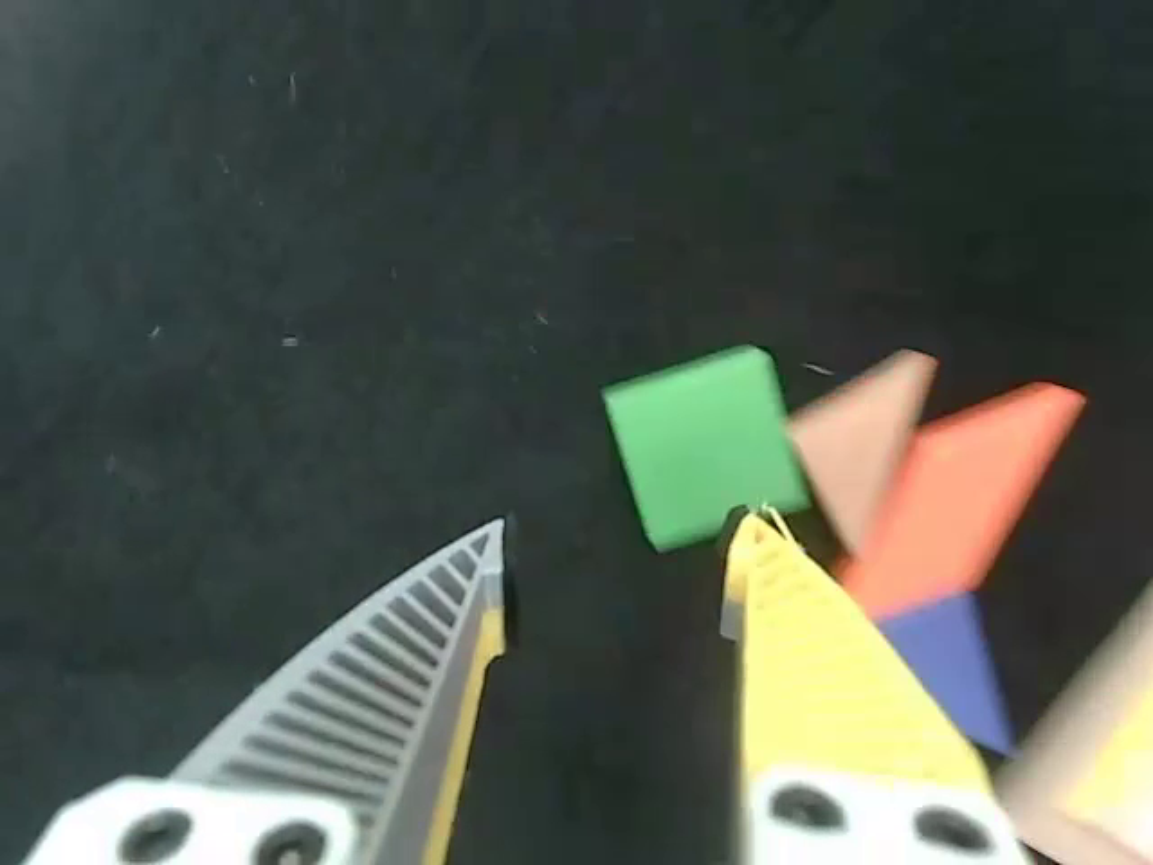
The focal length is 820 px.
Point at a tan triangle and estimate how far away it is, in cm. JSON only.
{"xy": [851, 437], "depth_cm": 17.1}
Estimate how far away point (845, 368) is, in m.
0.174
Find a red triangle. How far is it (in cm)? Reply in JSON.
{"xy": [975, 467], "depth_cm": 17.6}
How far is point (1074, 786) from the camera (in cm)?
20.1
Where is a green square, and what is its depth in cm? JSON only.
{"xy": [698, 427], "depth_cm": 16.7}
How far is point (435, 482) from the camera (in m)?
0.175
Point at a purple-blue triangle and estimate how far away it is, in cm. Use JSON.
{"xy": [939, 638], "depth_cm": 18.6}
